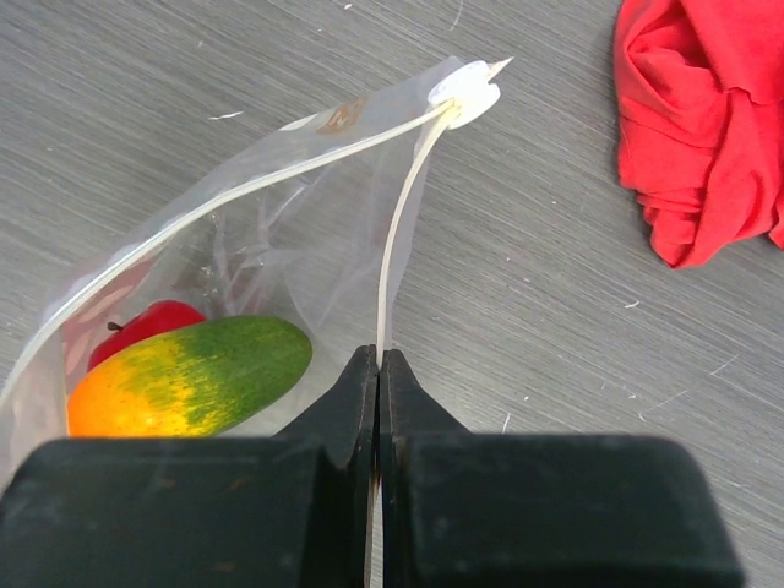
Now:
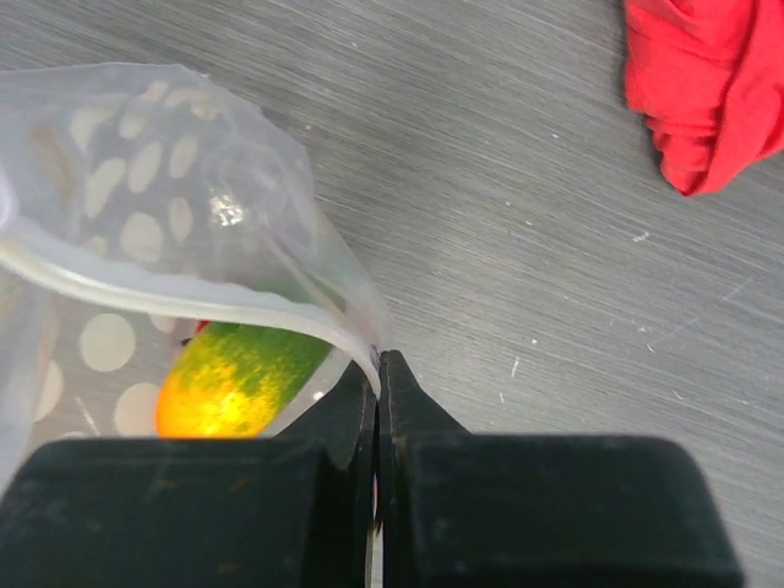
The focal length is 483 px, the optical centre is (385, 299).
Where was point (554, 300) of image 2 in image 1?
[547, 358]
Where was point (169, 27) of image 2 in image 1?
[214, 69]
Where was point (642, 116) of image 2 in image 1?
[633, 193]
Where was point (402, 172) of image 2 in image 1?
[410, 219]
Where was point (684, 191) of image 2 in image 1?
[671, 264]
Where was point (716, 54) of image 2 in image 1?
[698, 142]
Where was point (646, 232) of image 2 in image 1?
[636, 300]
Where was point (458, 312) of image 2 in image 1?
[453, 360]
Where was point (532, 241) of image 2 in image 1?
[528, 298]
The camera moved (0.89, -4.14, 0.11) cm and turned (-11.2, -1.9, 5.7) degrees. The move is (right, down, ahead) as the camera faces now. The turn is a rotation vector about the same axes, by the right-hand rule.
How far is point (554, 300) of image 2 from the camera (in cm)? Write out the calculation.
In image 1: (547, 358)
Lens distortion: small
With the camera's turn undone = (547, 358) rotated by (11.2, 1.9, -5.7) degrees = (565, 246)
Parallax in y = 246 - 300 = -54 px
Pixels from centre = 246 - 299 = -53 px
Depth = (focal length * move down - pixels from centre * move ahead) / parallax = (483 * (-4.14) - (-53) * 0.11) / (-54) = (-1999.62 - (-5.83)) / (-54) = -1993.79 / (-54) = 36.9 cm
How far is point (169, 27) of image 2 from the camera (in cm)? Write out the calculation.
In image 1: (214, 69)
Lens distortion: small
With the camera's turn undone = (214, 69) rotated by (11.2, 1.9, -5.7) degrees = (183, -36)
Parallax in y = -36 - 27 = -63 px
Pixels from centre = -36 - 299 = -335 px
Depth = (focal length * move down - pixels from centre * move ahead) / parallax = (483 * (-4.14) - (-335) * 0.11) / (-63) = (-1999.62 - (-36.85)) / (-63) = -1962.77 / (-63) = 31.2 cm
